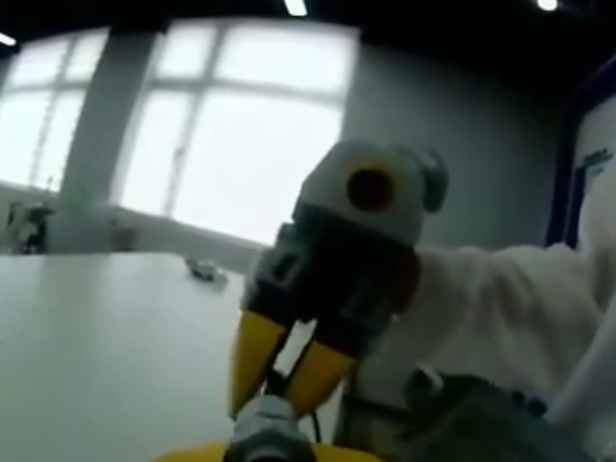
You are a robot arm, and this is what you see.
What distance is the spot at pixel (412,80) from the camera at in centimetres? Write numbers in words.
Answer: Two hundred forty-six centimetres.
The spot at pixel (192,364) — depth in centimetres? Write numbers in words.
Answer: Sixty-six centimetres.
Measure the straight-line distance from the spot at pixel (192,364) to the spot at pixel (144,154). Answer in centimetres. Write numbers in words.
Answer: Two hundred fifty centimetres.
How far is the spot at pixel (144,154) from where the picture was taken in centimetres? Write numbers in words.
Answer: Two hundred seventy-three centimetres.
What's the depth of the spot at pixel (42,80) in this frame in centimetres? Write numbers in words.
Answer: Two hundred ninety-three centimetres.
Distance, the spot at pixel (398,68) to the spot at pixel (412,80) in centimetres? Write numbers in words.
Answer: Fourteen centimetres.
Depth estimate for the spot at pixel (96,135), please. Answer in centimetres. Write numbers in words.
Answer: Two hundred seventy-seven centimetres.
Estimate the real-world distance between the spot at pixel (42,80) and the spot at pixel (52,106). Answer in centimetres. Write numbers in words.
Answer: Forty-six centimetres.
